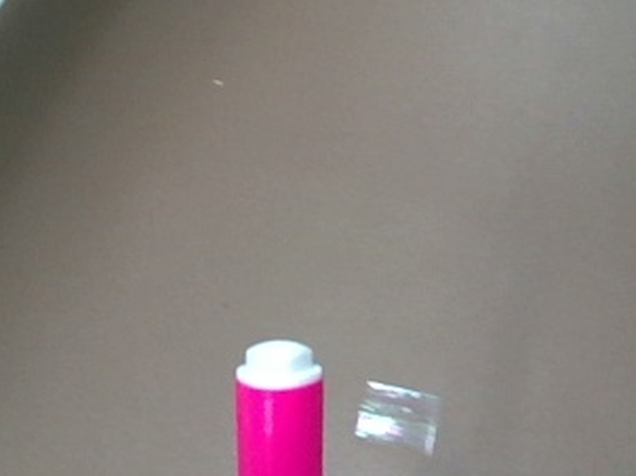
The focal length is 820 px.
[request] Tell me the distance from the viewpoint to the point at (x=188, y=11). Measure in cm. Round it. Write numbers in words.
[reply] forty-three centimetres
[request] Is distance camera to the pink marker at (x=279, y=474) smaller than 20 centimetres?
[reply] yes
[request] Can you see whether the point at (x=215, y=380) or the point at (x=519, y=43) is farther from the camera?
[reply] the point at (x=519, y=43)
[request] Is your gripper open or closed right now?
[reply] Can't tell; no jaws are clearly visible.
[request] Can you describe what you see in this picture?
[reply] A bright pink object with a white end, which looks like a marker, is near the bottom of a plain brownish-grey surface, with a small, shiny, see-through piece to its right.
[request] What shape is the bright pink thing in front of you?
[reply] A cylinder.
